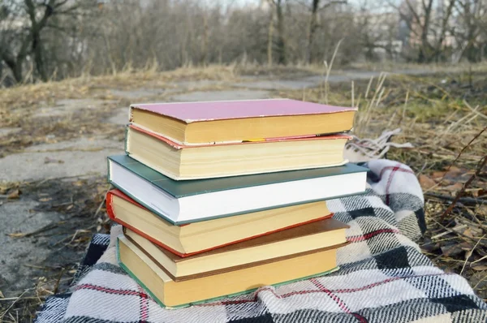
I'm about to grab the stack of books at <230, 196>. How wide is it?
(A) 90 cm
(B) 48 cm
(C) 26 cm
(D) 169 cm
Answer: C
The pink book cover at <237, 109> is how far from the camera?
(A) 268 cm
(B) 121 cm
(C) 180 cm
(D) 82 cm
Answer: D
